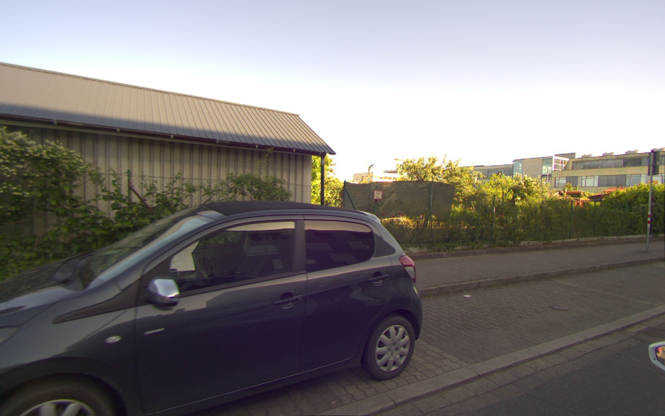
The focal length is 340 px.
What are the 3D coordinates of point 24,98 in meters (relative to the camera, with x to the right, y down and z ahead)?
(-4.75, -1.64, 5.22)

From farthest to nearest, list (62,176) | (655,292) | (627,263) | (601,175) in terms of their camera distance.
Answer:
(601,175) → (627,263) → (655,292) → (62,176)

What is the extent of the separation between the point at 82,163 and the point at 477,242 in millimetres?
9074

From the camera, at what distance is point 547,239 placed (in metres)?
11.3

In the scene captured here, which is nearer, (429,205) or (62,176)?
(62,176)

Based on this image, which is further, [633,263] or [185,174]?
[633,263]

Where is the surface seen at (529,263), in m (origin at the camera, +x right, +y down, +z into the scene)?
(4.47, 1.18, 7.85)

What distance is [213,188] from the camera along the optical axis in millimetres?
6565

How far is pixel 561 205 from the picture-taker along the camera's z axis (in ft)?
38.5

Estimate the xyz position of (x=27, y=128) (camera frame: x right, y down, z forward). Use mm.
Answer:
(-4717, -1203, 5235)

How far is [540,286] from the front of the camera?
634 centimetres

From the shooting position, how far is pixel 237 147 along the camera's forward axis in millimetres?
6869

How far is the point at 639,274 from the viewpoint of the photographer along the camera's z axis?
795 centimetres

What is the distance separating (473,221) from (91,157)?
29.0 ft

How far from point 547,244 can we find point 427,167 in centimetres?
446

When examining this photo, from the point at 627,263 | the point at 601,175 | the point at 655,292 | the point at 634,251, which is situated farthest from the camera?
the point at 601,175

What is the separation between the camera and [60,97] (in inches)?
228

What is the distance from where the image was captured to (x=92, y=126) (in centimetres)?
523

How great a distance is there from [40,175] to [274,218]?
14.2ft

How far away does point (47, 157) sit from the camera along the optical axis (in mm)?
4674

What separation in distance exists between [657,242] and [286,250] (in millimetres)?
17202

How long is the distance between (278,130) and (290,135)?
10.2 inches

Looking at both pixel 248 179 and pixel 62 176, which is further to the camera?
pixel 248 179
